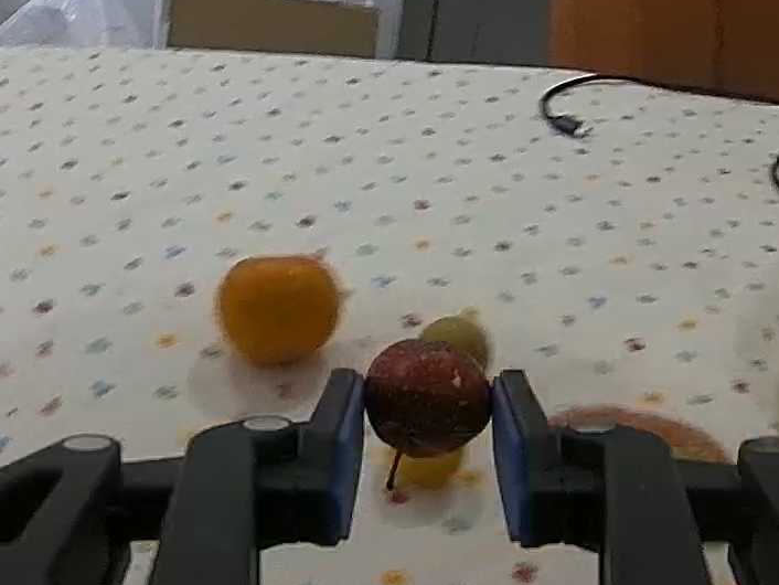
Question: Tell me the width of the small orange fruit at x=278, y=307 in the real world.
(a) 4.2 cm (b) 7.5 cm
Answer: a

Question: From the small orange fruit at x=278, y=307, how far is the dotted cloth at x=9, y=283?
(a) 6.8 cm (b) 12.3 cm
Answer: b

